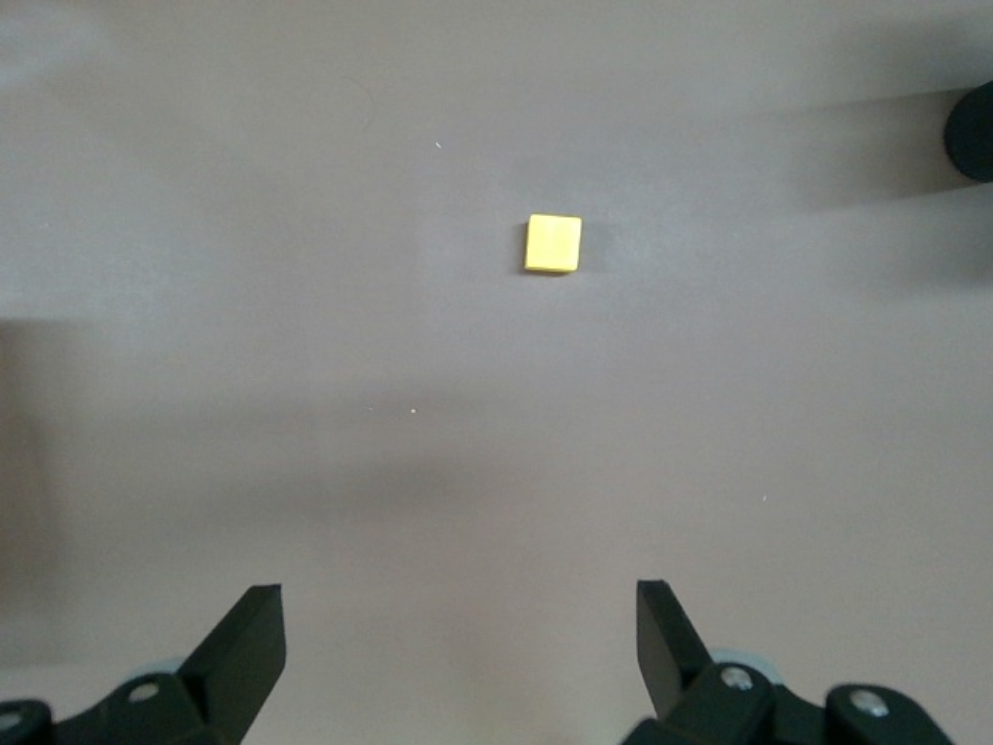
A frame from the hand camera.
Q1. How broad is the block?
A1. 5.5 centimeters

Q2. What's the camera depth reading for the block?
A2. Roughly 57.6 centimeters from the viewpoint.

